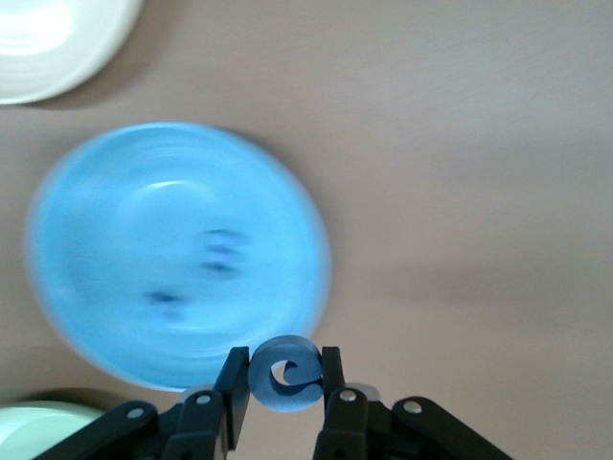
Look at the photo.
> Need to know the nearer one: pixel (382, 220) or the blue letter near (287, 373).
The blue letter near (287, 373)
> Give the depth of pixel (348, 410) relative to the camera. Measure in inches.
4.3 in
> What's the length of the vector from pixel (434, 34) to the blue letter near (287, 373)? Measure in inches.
8.7 in
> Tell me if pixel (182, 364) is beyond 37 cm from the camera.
No
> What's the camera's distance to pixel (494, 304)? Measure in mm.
292 mm
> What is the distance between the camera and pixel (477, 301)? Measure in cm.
29.2 cm
